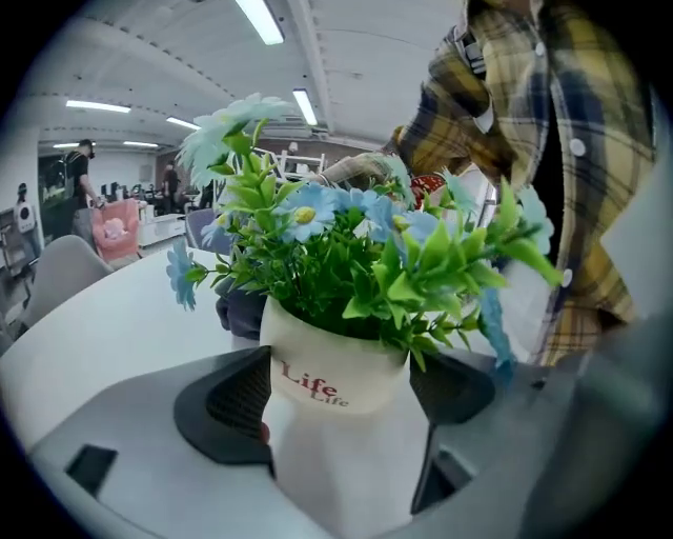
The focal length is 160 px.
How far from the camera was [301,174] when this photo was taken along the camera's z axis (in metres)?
3.711

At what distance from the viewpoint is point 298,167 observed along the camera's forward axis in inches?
143.81
